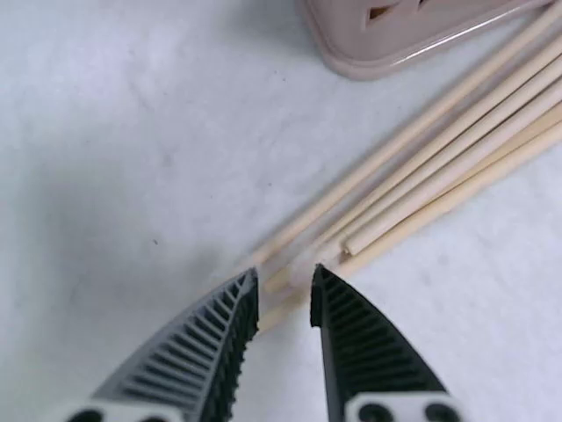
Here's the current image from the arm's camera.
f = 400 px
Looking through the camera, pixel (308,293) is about 6 inches away.
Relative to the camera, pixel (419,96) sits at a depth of 6 inches.
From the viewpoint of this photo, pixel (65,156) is 7 inches away.
